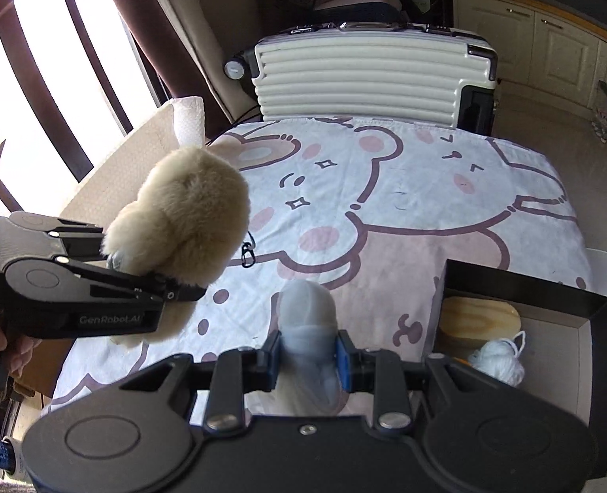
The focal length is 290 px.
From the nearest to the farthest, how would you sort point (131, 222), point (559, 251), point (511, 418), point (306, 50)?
point (511, 418)
point (131, 222)
point (559, 251)
point (306, 50)

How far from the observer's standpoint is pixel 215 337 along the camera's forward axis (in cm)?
30.9

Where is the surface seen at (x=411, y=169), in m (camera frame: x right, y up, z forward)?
(0.167, 0.122, 0.428)

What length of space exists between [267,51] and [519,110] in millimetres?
1030

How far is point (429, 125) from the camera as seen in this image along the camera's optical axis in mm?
478

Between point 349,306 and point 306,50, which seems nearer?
point 349,306

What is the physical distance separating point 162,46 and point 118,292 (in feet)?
1.940

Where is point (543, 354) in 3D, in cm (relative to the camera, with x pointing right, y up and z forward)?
(25.0, -10.8, 21.3)

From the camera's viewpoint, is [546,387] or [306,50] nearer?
[546,387]

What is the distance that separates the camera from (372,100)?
1.677 feet

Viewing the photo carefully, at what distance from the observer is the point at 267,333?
0.988ft

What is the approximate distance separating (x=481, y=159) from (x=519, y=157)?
88 mm

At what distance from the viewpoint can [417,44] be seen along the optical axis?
389mm

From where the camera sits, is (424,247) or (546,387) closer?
(546,387)

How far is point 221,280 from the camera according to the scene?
360 millimetres

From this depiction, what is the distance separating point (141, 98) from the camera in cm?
57.7

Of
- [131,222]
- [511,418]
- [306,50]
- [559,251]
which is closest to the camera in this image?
[511,418]

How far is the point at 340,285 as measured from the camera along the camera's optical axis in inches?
12.65

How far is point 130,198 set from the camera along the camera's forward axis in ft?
1.489

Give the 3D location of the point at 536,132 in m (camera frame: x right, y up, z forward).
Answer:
(0.838, 0.433, 0.757)

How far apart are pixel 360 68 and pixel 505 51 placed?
39.07 inches

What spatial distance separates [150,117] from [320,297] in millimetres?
510

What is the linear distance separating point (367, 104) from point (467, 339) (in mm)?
469
